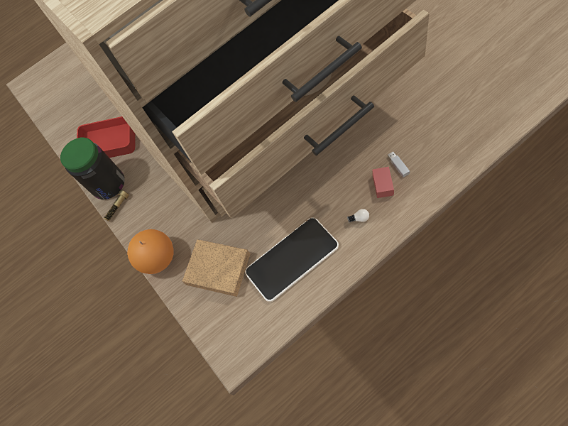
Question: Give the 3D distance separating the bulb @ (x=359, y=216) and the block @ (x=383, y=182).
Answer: roughly 73 mm

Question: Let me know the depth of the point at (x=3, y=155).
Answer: roughly 1997 mm

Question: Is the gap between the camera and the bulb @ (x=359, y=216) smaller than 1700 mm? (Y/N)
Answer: Y

